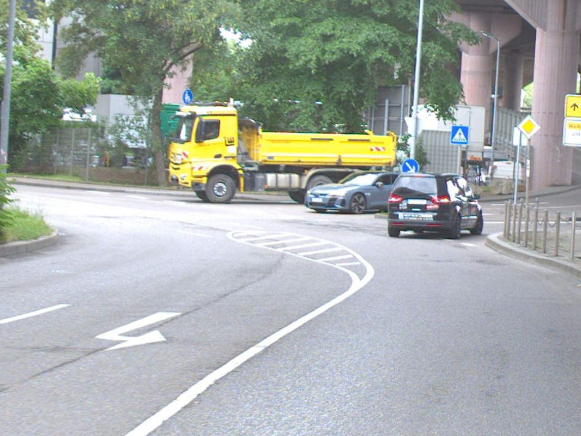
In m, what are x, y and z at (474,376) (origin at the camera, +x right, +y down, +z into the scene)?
(1.44, 1.23, 16.11)

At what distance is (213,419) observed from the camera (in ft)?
42.4

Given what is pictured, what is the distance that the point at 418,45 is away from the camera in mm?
79811

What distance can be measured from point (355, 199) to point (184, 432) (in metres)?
55.9

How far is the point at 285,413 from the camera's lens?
13.2 metres

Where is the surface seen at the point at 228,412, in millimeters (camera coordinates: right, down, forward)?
(-393, 1232, 13235)

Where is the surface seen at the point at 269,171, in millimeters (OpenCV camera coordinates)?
(-756, -1644, 73672)

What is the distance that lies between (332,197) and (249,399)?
54241mm

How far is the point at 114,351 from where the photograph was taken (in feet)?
57.5

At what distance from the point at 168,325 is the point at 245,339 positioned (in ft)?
5.32

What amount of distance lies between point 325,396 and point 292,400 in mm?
330

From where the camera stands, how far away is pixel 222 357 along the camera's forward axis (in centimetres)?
1718

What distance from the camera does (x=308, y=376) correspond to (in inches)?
621

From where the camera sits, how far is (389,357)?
17.7 meters

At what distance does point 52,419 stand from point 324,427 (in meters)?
1.68

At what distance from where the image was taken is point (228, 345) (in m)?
18.4

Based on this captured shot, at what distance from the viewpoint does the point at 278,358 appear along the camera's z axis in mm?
17211
